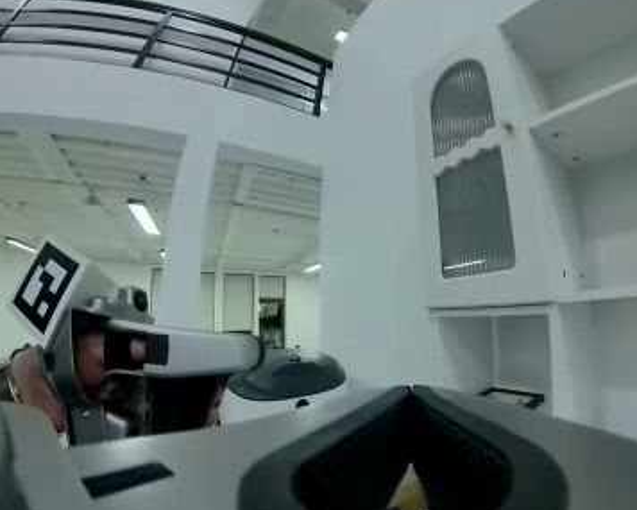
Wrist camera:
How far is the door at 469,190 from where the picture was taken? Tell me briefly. Relative to the camera, the door at 469,190 sits at a depth of 47.2 centimeters.
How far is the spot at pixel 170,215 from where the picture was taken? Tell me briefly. Relative to the camera, the spot at pixel 170,215 sits at a depth of 168.2 centimeters.
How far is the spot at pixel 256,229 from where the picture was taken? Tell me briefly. Relative to the camera, the spot at pixel 256,229 sits at a depth of 397.1 centimeters.
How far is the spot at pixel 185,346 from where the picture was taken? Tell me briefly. Relative to the camera, the spot at pixel 185,346 sits at a depth of 19.0 centimeters.
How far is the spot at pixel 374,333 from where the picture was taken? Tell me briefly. Relative to the camera, the spot at pixel 374,333 sits at a depth of 119.4 centimeters.
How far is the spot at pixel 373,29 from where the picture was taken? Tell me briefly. Relative to the camera, the spot at pixel 373,29 sits at a depth of 161.7 centimeters.
